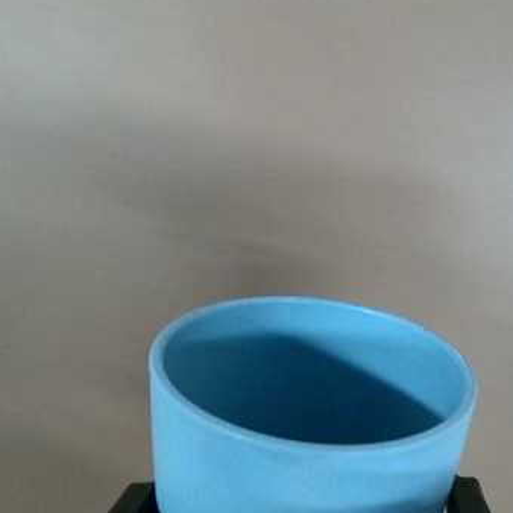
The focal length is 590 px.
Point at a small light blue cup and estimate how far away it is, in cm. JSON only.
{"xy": [313, 418], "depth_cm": 18.0}
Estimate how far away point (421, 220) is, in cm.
27.8
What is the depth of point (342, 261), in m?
0.286
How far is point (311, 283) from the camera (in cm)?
29.0
